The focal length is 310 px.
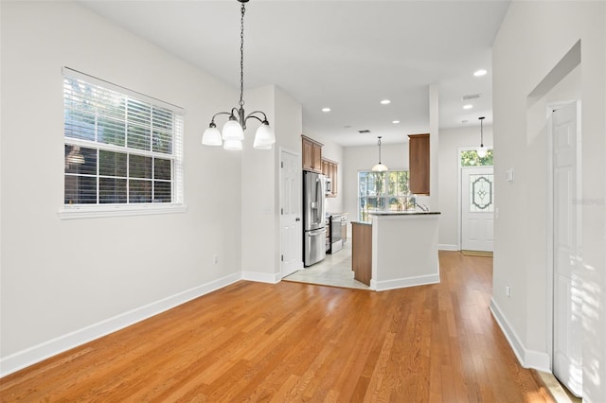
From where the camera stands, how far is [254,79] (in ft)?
14.7

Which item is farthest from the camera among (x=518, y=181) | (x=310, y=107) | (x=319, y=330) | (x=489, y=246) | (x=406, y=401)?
(x=489, y=246)

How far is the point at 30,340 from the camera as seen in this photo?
2387 millimetres

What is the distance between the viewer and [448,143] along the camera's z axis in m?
7.70

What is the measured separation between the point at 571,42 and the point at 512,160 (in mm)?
1273

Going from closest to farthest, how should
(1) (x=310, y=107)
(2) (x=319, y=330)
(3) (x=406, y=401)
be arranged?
(3) (x=406, y=401) < (2) (x=319, y=330) < (1) (x=310, y=107)

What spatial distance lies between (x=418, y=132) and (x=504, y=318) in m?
5.90

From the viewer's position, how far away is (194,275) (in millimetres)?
4020

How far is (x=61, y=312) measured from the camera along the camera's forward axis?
8.50 ft

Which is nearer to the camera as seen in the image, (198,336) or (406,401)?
(406,401)

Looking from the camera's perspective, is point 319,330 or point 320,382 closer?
point 320,382

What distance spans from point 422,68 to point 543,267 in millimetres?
2901

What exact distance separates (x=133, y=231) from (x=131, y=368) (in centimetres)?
138

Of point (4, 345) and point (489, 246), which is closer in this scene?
point (4, 345)

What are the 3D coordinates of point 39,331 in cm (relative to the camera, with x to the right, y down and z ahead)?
(-209, 103, 244)

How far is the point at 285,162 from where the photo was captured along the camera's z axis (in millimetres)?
5078

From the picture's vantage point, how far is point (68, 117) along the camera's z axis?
8.80 ft

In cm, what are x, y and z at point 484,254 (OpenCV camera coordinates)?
(411, 121, 698)

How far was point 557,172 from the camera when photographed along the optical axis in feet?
7.08

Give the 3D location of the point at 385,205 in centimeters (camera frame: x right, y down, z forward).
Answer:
(254, 13, 946)

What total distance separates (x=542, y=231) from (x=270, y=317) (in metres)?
2.60

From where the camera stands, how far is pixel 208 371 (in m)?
2.30

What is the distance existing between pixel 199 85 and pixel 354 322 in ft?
11.6
